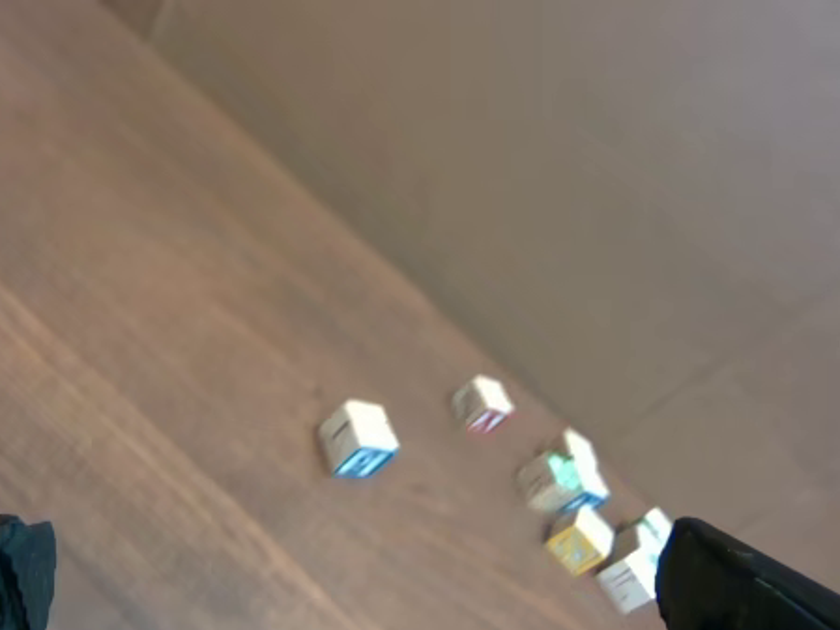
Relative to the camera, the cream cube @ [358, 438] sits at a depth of thirty-three centimetres.
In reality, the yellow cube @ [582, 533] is four centimetres wide.
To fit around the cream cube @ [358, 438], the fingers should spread four centimetres.
